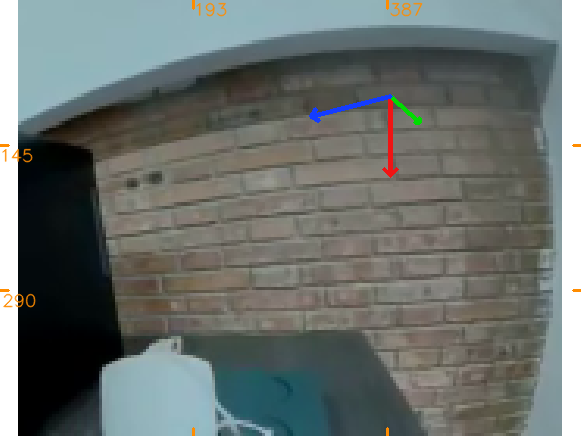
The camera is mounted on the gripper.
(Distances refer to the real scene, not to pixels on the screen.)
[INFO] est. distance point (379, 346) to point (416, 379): 151 millimeters.
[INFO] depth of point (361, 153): 776 millimeters.
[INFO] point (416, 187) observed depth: 779 millimeters.
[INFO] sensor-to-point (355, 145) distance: 777 millimeters.
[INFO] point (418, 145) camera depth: 783 millimeters.
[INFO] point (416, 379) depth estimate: 762 millimeters.
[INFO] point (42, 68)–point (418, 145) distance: 990 millimeters.
